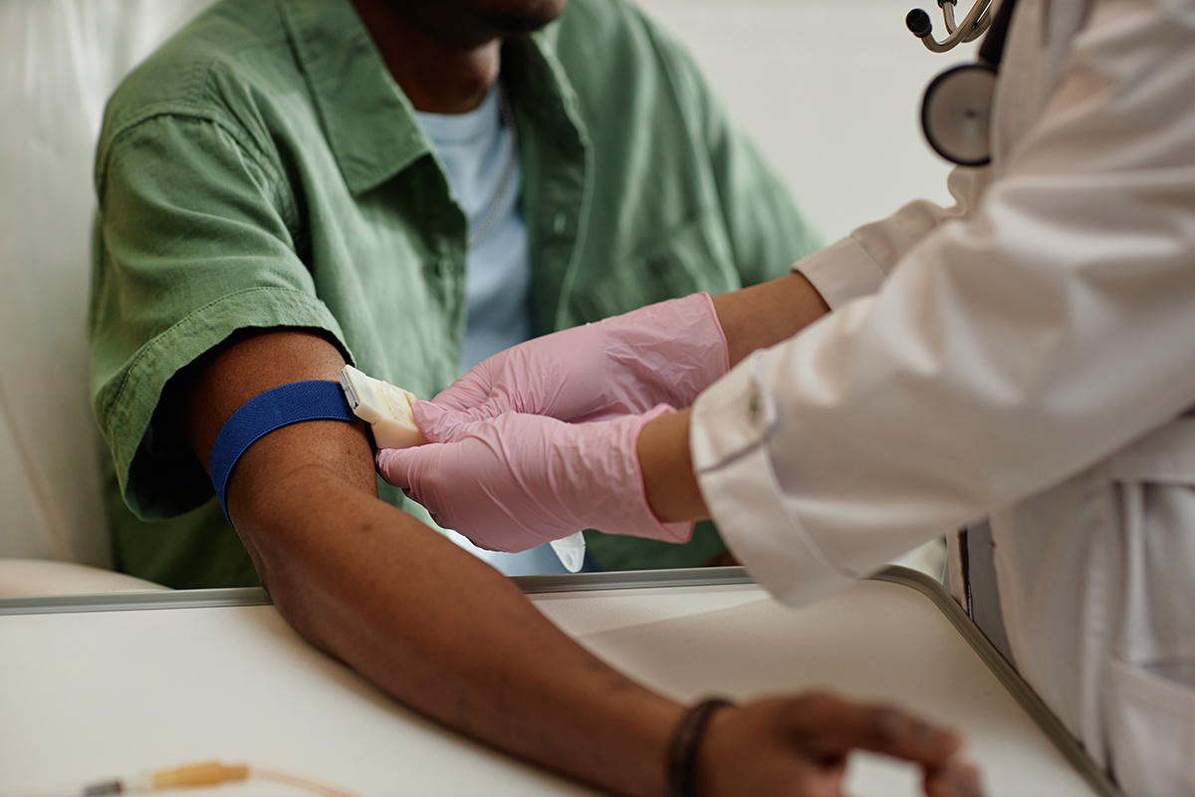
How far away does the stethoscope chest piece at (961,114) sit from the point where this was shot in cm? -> Around 61.9 cm
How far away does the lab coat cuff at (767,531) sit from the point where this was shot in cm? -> Around 56.5 cm
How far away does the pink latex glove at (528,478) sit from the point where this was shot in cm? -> Around 64.4 cm
